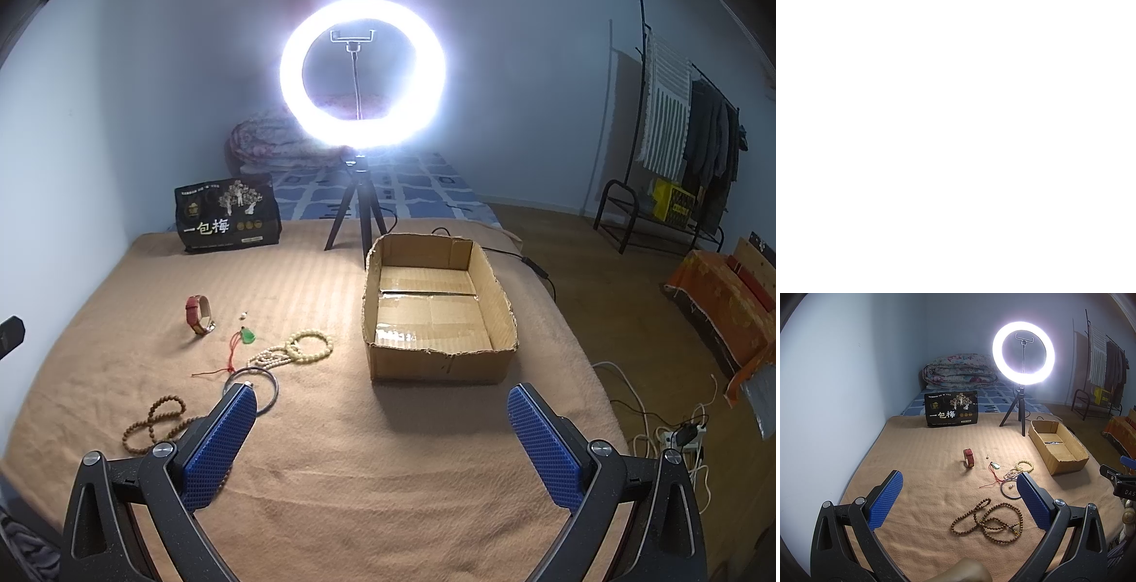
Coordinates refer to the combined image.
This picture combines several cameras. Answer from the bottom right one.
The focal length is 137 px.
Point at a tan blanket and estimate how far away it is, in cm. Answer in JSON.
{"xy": [924, 493], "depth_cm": 33.6}
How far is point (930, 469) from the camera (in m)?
0.409
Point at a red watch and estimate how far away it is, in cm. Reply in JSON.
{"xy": [968, 458], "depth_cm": 38.8}
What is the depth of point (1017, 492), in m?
0.320
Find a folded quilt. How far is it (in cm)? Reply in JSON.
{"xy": [960, 371], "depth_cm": 116.7}
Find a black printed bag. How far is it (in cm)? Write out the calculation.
Location: (951, 409)
Edges: (925, 411), (978, 407)
Size in the image = √((978 − 925)² + (411 − 407)²) = 53 px
Real size ≈ 23.8 cm
Depth = focal length × real size / size in the image = 137 × 23.8 / 53 = 61.5 cm
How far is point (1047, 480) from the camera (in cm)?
33.5
